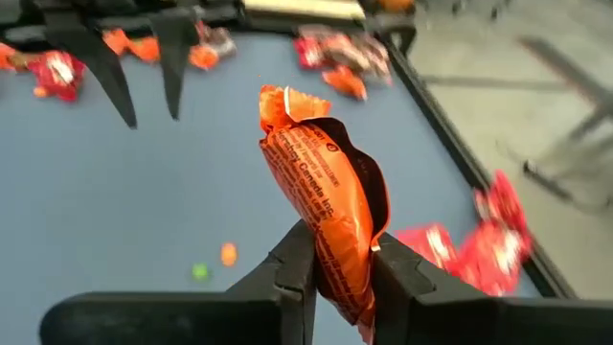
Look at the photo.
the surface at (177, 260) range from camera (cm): 29.6
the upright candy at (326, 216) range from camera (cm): 8.6
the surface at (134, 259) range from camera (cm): 28.7
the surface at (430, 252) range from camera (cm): 35.5
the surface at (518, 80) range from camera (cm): 262.8
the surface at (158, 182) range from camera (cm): 34.3
